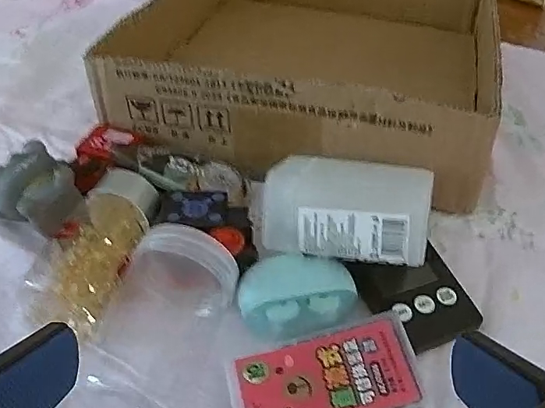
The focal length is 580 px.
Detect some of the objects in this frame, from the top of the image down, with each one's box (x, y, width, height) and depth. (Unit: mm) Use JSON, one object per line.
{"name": "white plastic bottle", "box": [258, 156, 176, 110], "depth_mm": 282}
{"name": "clear plastic jar", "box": [26, 168, 133, 177], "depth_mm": 283}
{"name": "teal plastic object", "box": [236, 254, 123, 85], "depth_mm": 279}

